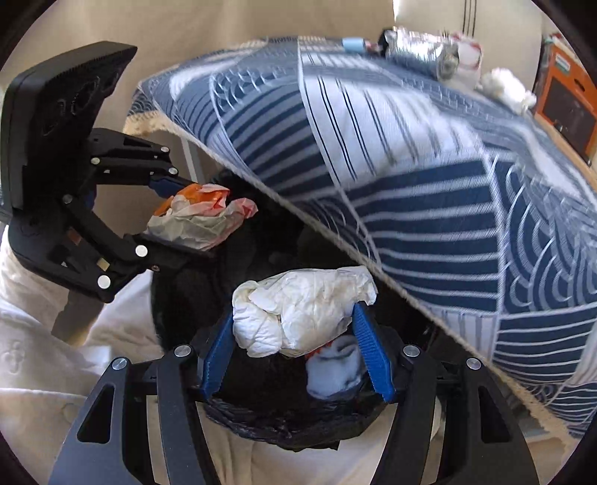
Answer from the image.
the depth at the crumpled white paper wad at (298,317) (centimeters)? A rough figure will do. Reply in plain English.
The crumpled white paper wad at (298,317) appears at a camera distance of 10 cm.

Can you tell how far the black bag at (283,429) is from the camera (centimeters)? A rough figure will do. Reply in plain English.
The distance between the lens and the black bag at (283,429) is 11 cm.

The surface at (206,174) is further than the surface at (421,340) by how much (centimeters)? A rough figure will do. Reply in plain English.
The extra depth of the surface at (206,174) over the surface at (421,340) is 38 cm.

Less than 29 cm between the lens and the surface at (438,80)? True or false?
True.

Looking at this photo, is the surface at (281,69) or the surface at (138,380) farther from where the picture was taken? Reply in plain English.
Between the surface at (281,69) and the surface at (138,380), the more distant from the lens is the surface at (281,69).

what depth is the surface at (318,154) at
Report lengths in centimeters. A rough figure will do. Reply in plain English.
The surface at (318,154) sits 11 cm from the camera.

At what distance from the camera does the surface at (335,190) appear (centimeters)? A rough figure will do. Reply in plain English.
The surface at (335,190) is at a depth of 12 cm.

